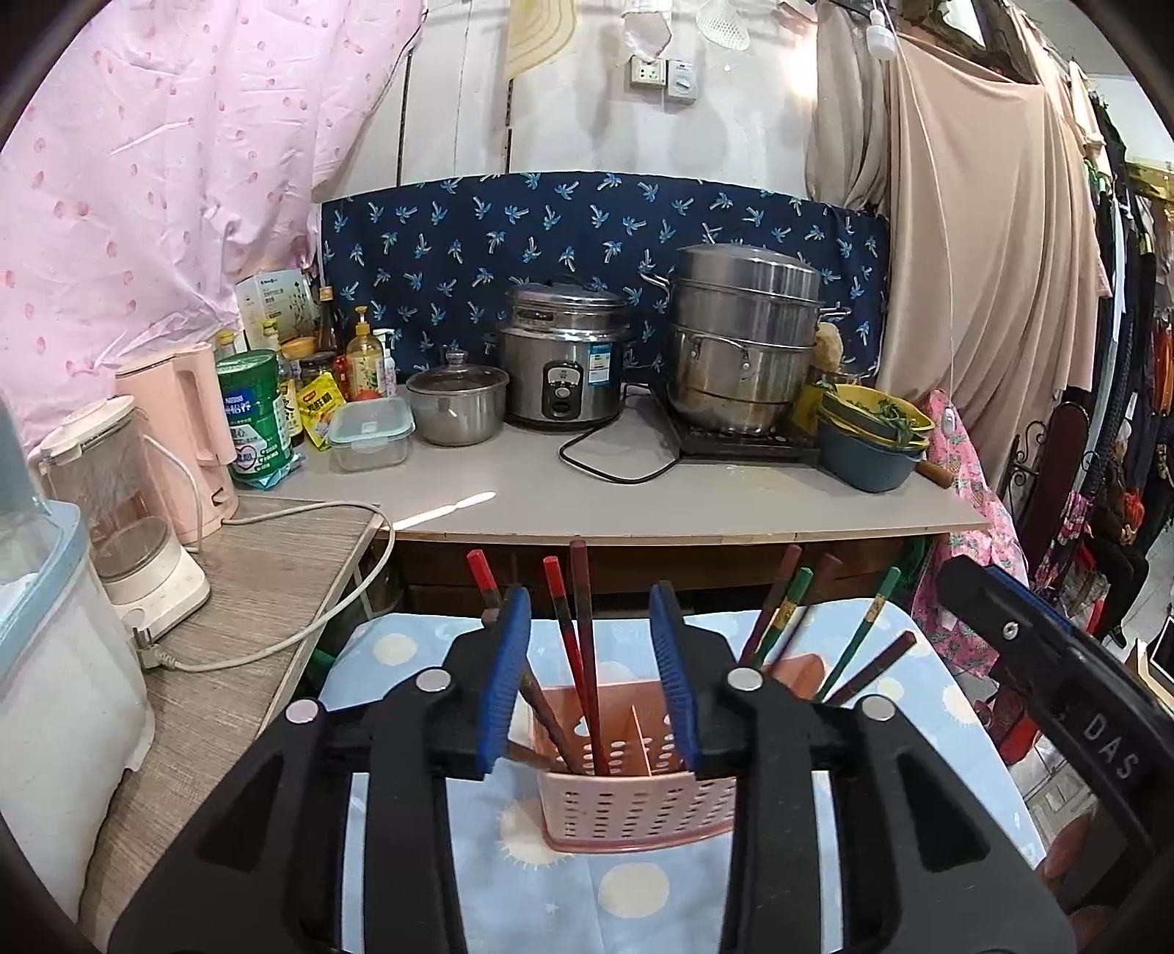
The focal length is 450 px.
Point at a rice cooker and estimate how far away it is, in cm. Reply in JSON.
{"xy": [560, 343], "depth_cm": 76.2}
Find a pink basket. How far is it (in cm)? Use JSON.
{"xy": [646, 806], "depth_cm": 20.9}
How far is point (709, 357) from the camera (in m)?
0.719
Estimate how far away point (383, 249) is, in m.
0.912
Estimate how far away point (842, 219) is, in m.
0.876
